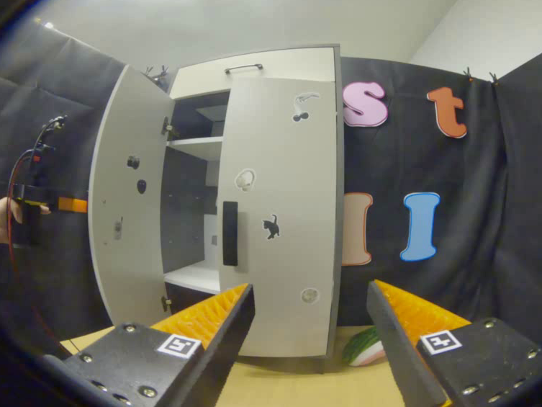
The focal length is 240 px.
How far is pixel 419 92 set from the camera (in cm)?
73.3

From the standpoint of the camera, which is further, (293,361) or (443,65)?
(443,65)

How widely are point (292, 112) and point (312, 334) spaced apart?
24.73 inches

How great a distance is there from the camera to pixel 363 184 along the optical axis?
0.81m

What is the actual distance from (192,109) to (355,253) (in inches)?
33.53

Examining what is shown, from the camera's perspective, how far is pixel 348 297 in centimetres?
84.7

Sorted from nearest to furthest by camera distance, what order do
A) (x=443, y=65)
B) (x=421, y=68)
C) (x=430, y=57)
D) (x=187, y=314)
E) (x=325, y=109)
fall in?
1. (x=187, y=314)
2. (x=325, y=109)
3. (x=421, y=68)
4. (x=443, y=65)
5. (x=430, y=57)

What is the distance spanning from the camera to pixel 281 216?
509mm

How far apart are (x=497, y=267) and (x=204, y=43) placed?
284.4cm

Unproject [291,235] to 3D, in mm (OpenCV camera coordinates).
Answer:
(45, 82, 504)

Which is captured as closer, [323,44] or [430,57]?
[323,44]

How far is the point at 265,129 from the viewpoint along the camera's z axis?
52.2 cm

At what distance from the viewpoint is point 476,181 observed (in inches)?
26.73

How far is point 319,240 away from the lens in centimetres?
49.1

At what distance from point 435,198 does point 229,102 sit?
0.84m

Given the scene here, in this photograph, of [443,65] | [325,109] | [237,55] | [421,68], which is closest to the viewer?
[325,109]

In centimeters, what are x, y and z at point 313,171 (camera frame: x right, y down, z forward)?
(9.3, -7.9, 49.6)

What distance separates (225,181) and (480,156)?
3.334 ft

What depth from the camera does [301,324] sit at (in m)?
0.50

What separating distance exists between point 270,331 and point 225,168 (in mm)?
478

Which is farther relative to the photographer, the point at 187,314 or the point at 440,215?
the point at 440,215

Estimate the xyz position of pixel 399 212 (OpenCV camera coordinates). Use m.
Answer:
(0.490, 0.044, 0.785)

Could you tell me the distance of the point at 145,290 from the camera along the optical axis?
1.783ft
